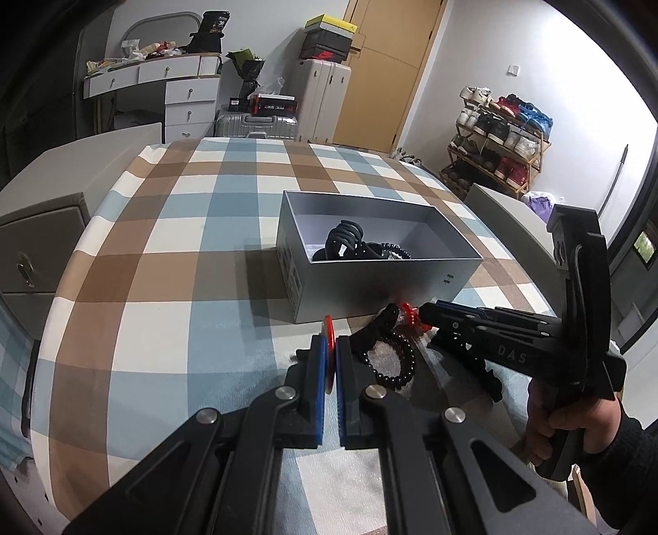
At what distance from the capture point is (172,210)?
0.259 m

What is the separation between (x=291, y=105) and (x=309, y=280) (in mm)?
1416

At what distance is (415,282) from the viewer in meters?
0.201

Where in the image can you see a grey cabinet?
[37,247]

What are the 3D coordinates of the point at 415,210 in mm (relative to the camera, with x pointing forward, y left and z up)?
(274, -99, 82)

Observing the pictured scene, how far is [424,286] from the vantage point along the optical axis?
0.688 ft

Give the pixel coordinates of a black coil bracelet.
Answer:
[391,362]

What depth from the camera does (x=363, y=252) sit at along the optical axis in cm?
21.1

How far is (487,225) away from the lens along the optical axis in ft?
1.713

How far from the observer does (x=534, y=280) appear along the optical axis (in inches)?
16.25

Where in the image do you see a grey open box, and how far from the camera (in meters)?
[383, 284], 0.191 meters

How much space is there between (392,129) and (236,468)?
8.891 ft

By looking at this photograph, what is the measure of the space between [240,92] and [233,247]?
5.986ft

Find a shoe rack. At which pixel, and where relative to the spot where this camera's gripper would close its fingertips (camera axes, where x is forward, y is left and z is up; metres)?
[498, 140], offset (0.978, -1.025, 0.890)

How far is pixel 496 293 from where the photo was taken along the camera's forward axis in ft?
0.984

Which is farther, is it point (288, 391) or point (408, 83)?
point (408, 83)

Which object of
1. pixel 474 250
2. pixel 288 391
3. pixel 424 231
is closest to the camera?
pixel 288 391

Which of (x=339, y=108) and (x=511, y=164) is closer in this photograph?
(x=511, y=164)

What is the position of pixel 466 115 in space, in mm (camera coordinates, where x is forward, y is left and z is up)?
(1247, -921, 1119)

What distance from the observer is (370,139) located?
2.188 metres

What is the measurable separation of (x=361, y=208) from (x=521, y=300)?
290 mm
